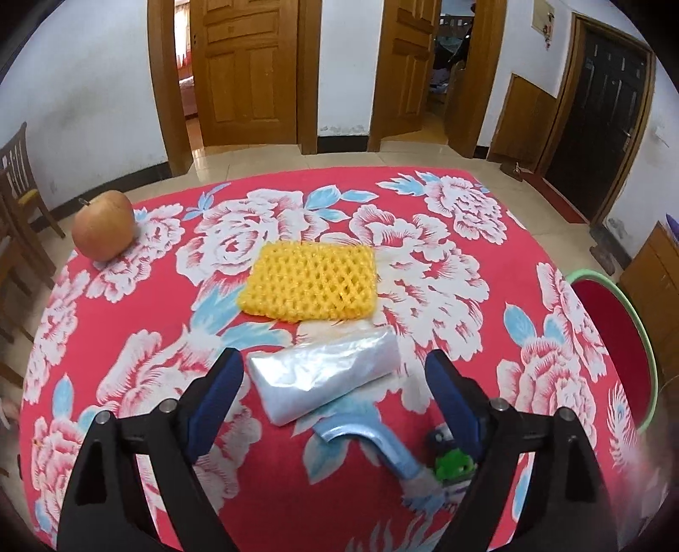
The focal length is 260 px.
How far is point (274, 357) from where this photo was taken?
11.5cm

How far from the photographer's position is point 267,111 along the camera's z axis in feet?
4.835

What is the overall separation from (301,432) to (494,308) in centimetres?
15.8

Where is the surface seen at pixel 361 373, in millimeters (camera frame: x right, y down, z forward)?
(12, 44, 122)

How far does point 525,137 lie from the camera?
167.6cm

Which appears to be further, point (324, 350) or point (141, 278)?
point (141, 278)

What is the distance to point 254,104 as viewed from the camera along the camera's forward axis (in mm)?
1432

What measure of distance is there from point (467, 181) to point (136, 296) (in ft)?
1.306

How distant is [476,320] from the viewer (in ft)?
0.541

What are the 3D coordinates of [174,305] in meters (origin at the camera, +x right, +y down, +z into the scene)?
(-0.115, 0.017, 0.159)

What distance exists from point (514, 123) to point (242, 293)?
2.545 meters

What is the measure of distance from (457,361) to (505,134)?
245.6 centimetres

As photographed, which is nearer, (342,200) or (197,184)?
(342,200)

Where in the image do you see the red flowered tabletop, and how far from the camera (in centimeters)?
[425, 204], 25.6 centimeters

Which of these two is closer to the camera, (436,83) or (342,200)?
(342,200)

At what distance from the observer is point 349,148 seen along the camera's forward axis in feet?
5.244

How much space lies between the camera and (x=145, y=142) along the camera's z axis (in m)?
1.121

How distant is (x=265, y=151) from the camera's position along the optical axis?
5.211 ft
